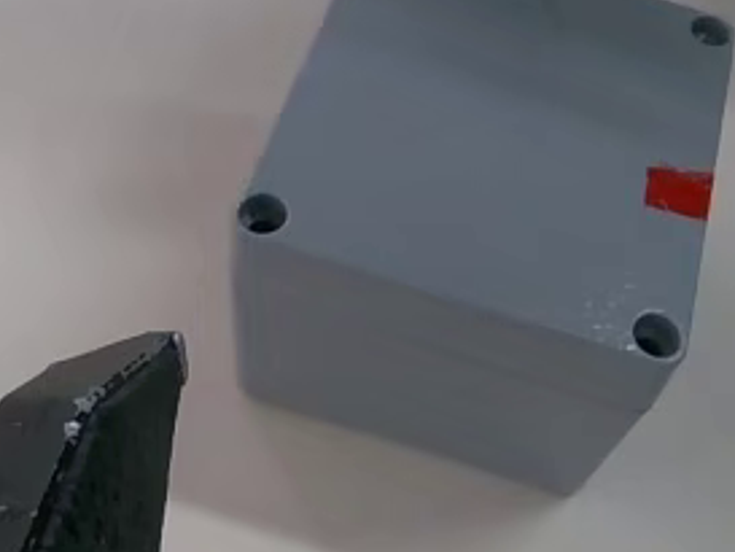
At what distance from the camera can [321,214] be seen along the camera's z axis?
163 millimetres

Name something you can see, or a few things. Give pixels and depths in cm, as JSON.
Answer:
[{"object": "flat lid", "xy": [475, 122], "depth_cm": 17.5}, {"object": "grey box", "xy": [424, 381], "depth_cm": 17.9}]

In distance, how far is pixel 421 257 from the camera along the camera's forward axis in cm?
16.1

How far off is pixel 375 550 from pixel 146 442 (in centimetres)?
11.4

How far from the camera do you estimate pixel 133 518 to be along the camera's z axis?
0.261 ft

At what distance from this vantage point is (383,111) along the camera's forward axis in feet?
0.572

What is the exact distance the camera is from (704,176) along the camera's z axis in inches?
6.92

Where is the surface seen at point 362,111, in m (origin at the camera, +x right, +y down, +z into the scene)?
(-0.001, -0.027, 0.174)

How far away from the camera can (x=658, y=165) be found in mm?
175

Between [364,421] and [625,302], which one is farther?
[364,421]

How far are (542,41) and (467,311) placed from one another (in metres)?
0.057

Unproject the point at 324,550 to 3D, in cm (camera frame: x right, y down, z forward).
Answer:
(-0.8, 4.9, 19.0)

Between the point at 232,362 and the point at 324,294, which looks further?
the point at 232,362

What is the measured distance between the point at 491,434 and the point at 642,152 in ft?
0.181

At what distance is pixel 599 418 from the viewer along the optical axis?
6.81 inches

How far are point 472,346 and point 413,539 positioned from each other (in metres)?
0.046

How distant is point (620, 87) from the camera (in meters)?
0.183

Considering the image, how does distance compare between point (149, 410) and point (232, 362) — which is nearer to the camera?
point (149, 410)
